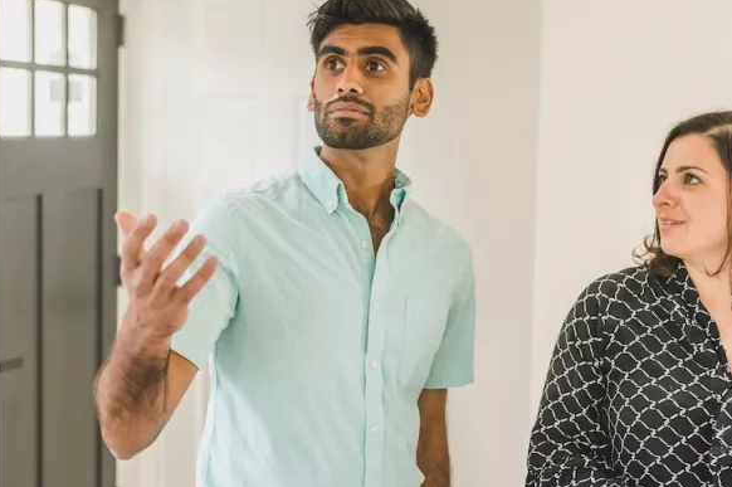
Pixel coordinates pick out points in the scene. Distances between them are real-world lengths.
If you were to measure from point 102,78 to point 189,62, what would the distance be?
0.94 feet

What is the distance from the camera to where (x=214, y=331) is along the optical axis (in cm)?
134

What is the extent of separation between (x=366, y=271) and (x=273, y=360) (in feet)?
0.61

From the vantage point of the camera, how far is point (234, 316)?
1.42 metres

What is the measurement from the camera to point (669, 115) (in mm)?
2815

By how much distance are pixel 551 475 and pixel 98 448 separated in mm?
2359

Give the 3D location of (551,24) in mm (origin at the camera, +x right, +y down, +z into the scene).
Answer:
(486, -574, 2841)

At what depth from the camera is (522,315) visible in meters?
2.93

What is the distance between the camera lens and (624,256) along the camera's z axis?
9.39 ft

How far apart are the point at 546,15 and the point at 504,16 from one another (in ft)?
0.53

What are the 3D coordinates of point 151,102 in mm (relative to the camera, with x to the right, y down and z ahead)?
(-704, -463, 3587)

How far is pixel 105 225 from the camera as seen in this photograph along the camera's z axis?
3.54 metres

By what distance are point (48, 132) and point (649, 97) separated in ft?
5.58

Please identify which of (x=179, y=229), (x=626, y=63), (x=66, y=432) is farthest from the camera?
(x=66, y=432)

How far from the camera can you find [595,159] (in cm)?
284

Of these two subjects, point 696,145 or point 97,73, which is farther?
point 97,73

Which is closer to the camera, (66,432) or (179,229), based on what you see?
(179,229)

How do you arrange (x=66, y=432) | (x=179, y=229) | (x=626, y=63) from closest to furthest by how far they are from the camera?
(x=179, y=229) → (x=626, y=63) → (x=66, y=432)

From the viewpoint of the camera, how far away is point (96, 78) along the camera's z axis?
3.46 metres

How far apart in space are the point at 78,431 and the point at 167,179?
2.80 feet

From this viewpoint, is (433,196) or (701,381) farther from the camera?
(433,196)

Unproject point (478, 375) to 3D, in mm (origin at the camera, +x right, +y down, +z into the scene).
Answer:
(325, 381, 3132)

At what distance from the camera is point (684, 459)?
1.51 meters
